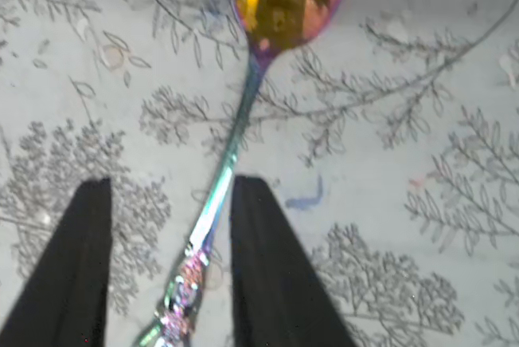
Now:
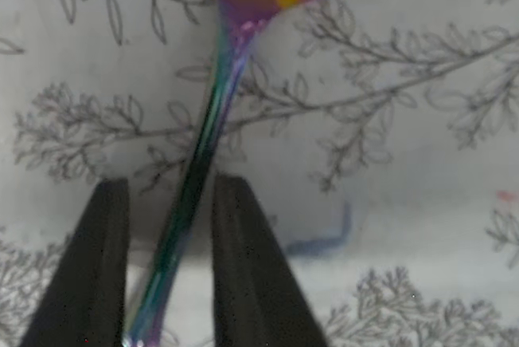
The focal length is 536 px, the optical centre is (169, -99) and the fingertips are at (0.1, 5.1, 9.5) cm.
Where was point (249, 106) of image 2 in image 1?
[265, 109]
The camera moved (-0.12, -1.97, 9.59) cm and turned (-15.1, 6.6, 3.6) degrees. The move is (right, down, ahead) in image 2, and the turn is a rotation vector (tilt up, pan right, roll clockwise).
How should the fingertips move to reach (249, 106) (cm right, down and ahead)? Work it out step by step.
In image 1: (265, 109)
Lens distortion: small, but non-square pixels can throw off triangulation
Estimated depth ≈ 9.4 cm
Right of the camera ≈ 1.4 cm
Down from the camera ≈ 3.3 cm
From the fingertips = (right, down, depth) - fingertips = (1.4, 3.3, 9.4) - (0.1, 5.1, 9.5) = (1.3, -1.8, -0.1) cm
Between the fingers? maybe
